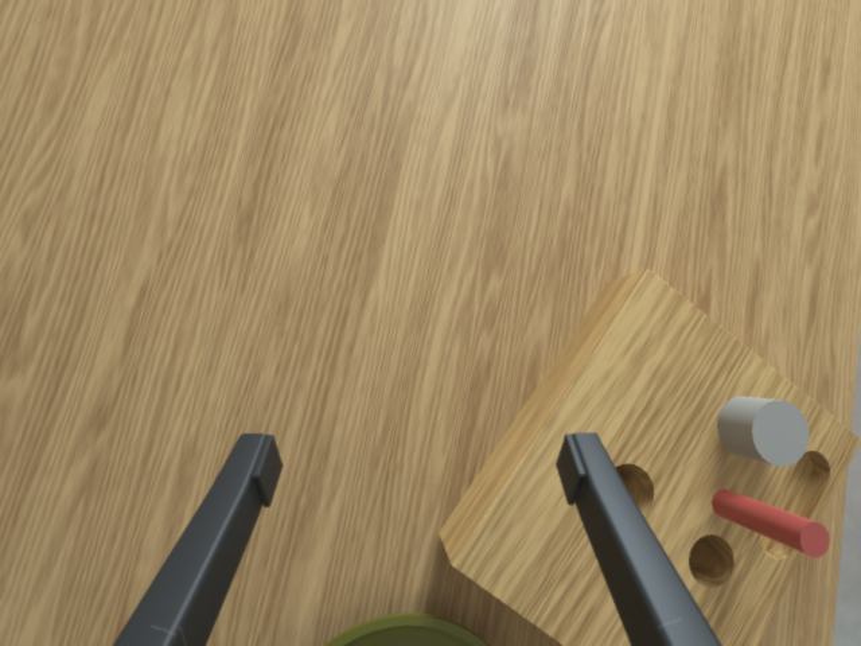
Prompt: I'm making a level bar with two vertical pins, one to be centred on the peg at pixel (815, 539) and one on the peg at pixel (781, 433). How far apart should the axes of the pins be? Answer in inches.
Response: 1.7 in

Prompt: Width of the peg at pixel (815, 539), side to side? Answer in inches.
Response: 0.6 in

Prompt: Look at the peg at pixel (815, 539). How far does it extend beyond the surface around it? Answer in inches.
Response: 1.8 in

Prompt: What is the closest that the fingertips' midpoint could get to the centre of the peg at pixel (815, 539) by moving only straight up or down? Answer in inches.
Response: 7.1 in

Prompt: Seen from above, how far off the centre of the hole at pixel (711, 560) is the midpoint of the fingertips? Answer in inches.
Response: 7.1 in

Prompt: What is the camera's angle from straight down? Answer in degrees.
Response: 10°

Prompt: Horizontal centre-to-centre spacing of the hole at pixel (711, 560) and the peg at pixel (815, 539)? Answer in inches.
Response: 1.2 in

